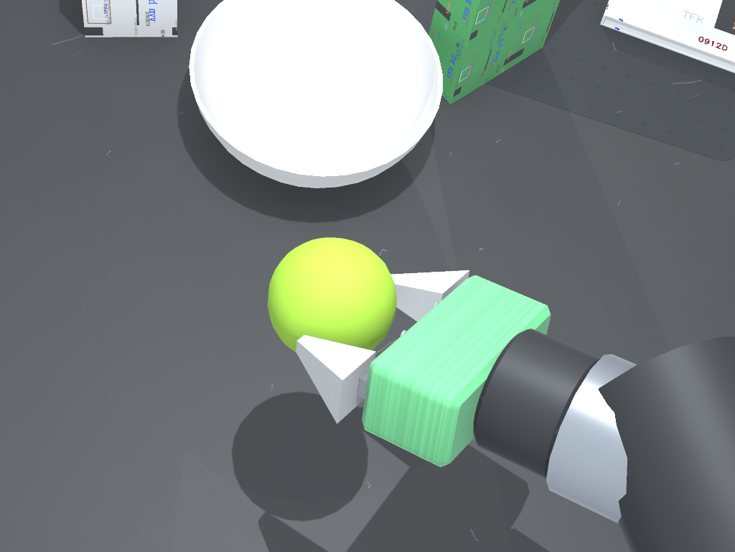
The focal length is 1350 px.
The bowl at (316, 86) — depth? roughly 101 centimeters
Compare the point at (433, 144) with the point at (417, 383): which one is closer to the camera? the point at (417, 383)
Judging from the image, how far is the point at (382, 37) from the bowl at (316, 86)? roughly 6 centimeters
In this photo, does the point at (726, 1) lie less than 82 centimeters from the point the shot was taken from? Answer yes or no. no
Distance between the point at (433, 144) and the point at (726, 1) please roughly 29 centimeters
